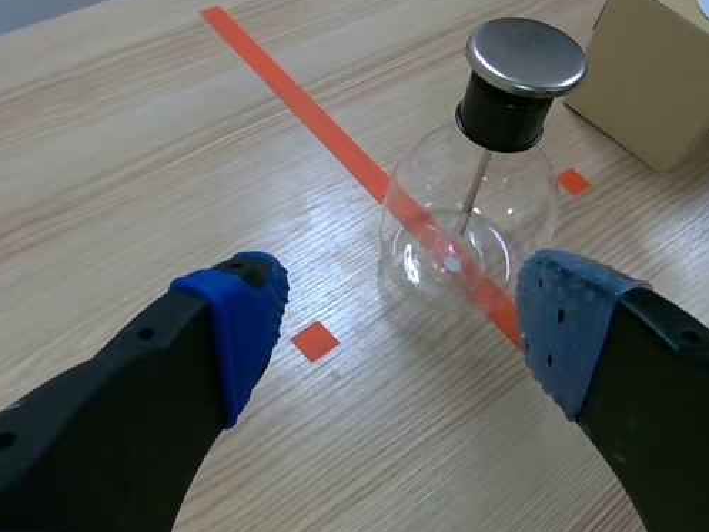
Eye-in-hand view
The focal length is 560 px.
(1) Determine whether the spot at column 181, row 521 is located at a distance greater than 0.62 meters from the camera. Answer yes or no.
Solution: no
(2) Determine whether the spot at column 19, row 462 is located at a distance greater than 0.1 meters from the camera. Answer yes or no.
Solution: no
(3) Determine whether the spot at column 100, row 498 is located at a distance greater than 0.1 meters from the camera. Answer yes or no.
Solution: no
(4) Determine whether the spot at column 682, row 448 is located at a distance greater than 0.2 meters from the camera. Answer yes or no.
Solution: no
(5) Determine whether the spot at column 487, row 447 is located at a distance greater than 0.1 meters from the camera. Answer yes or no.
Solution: yes
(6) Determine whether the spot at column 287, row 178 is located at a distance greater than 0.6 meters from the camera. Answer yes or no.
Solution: no
